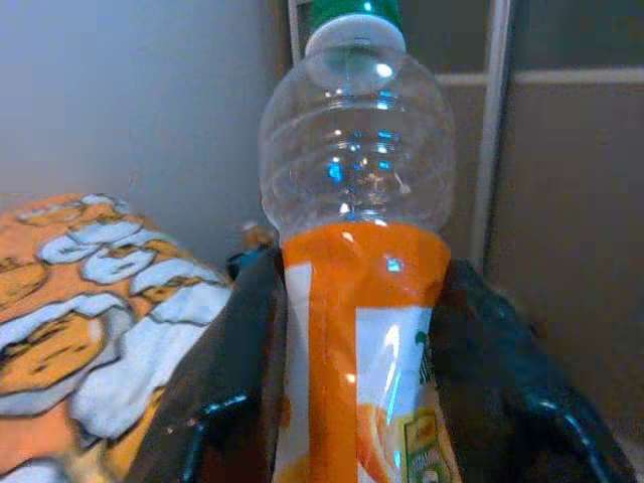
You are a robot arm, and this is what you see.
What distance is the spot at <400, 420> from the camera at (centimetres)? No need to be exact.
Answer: I'd say 8 centimetres.
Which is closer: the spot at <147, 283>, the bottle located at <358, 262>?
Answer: The bottle located at <358, 262> sits closer.
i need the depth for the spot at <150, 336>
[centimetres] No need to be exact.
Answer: 44 centimetres from the camera.
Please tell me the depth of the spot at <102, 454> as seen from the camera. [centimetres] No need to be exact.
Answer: I'd say 31 centimetres.
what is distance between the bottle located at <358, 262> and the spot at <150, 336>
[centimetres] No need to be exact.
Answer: approx 42 centimetres
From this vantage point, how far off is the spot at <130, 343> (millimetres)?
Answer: That's 433 millimetres.
